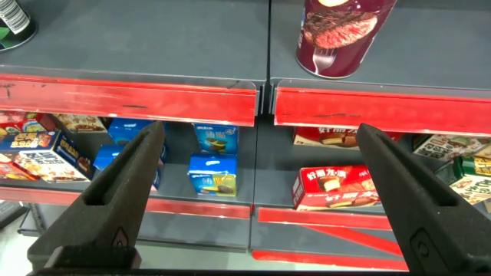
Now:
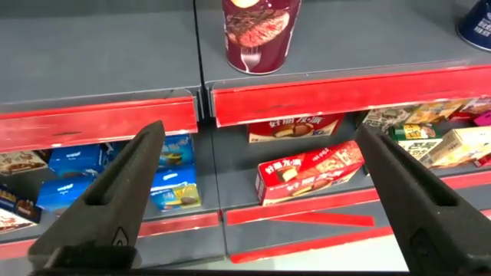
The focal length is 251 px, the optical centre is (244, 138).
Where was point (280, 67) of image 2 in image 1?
[352, 73]
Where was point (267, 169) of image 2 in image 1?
[309, 175]
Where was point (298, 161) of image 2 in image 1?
[343, 173]
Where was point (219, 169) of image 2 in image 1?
[259, 164]
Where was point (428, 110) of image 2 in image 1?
out of view
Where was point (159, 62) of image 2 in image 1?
[228, 51]
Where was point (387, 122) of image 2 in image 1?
[452, 150]
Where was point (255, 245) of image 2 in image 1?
[278, 247]
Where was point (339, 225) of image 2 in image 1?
[371, 247]
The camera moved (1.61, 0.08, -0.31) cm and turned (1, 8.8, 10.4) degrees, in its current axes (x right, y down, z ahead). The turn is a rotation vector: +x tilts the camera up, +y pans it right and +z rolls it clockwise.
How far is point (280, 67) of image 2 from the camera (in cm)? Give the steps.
Same point in image 1: (352, 73)
Lens distortion: small
Without the rotation = (352, 73) rotated by (-1, -8.8, -10.4) degrees = (297, 67)
Disparity in x = 297 - 280 = 17 px
Pixels from centre = 297 - 244 = 53 px
Depth = (focal length * move right - pixels from centre * move ahead) / disparity = (251 * 1.61 - 53 * (-0.31)) / 17 = (404.11 - (-16.43)) / 17 = 420.54 / 17 = 24.7 cm
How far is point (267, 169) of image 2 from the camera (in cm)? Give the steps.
Same point in image 1: (309, 175)
Lens distortion: small
Without the rotation = (309, 175) rotated by (-1, -8.8, -10.4) degrees = (275, 170)
Disparity in x = 275 - 267 = 8 px, too small to triangulate
Depth by eye ~ 51.3 cm
